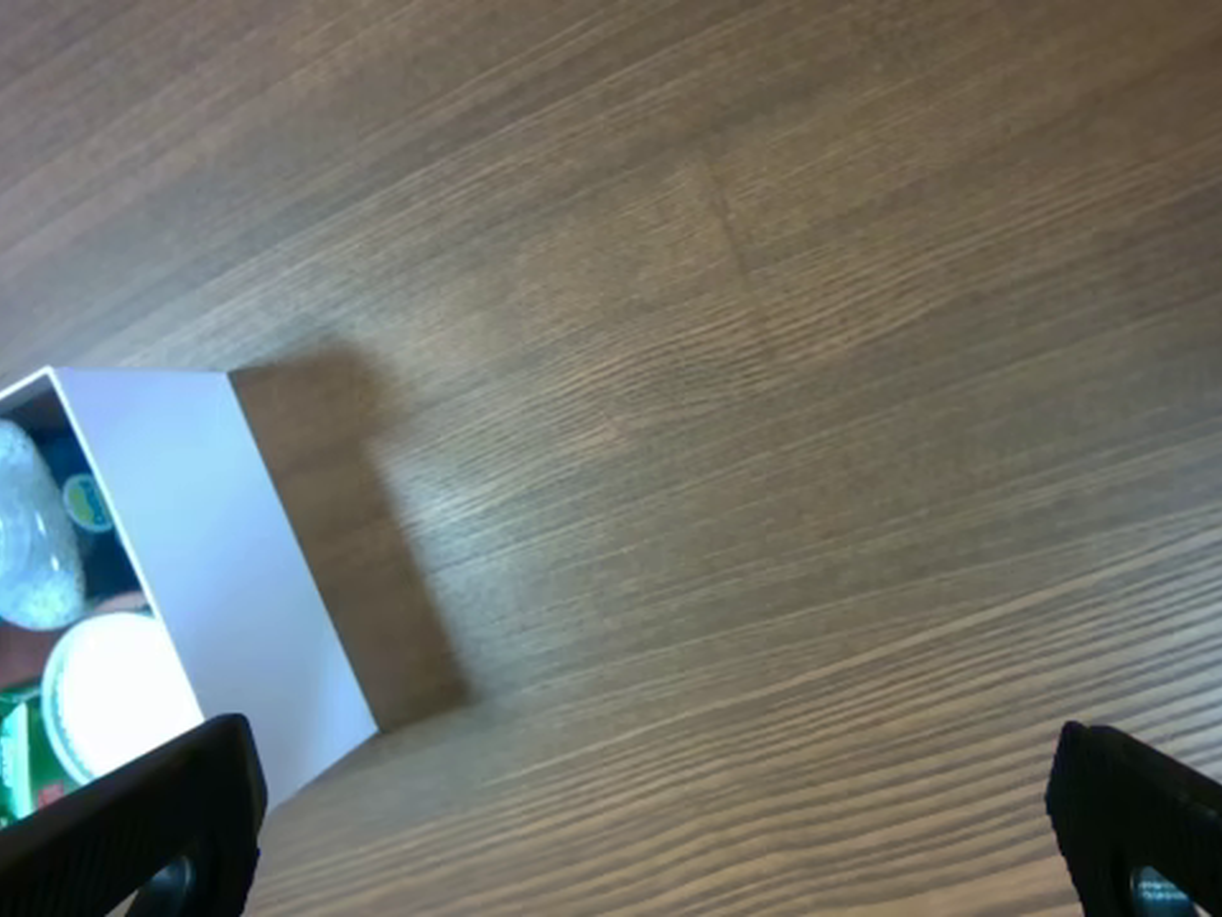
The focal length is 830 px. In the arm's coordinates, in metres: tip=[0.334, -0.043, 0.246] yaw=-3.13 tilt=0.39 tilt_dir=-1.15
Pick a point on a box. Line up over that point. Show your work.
Box: at (156, 421)
Where the gripper would land: (780, 498)
Gap right in the picture ≈ -0.260 m
Gap up in the picture ≈ 0.030 m
Picture right, in the arm's axes = (cos(yaw), sin(yaw)) = (cos(-3.13), sin(-3.13)) = (-1.000, -0.012)
Picture up, in the arm's axes = (-sin(yaw), cos(yaw)) = (0.012, -1.000)
Move = gap right × picture right + gap up × picture up = -0.260 × (-1.000, -0.012) + 0.030 × (0.012, -1.000) = (0.260, -0.027) m
Goal = tip + move = (0.334, -0.043) + (0.260, -0.027) = (0.594, -0.070) m
Length of the move = √(0.260² + (-0.027)²) = 0.261 m
Lined up before the move (within 0.02 m)? 0.261 ≥ 0.02, so no
